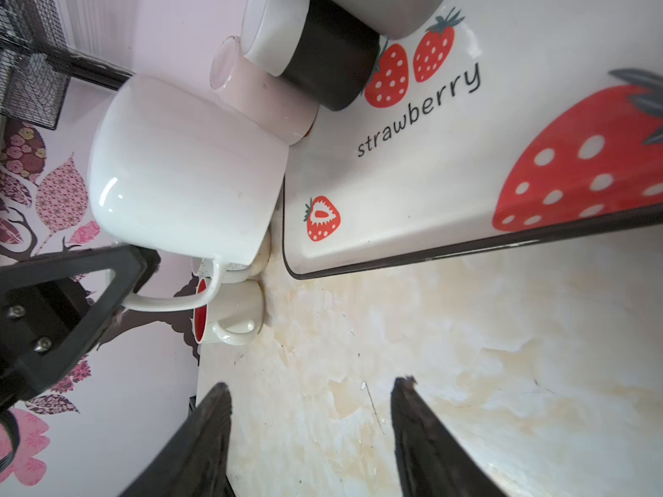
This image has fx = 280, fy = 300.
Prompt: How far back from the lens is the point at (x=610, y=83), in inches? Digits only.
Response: 5.0

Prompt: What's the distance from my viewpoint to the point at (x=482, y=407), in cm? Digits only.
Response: 16.1

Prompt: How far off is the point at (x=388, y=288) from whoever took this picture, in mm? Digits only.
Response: 220

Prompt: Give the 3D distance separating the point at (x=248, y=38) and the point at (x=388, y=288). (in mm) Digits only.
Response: 224

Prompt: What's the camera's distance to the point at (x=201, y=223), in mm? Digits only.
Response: 143

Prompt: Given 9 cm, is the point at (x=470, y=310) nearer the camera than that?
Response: No

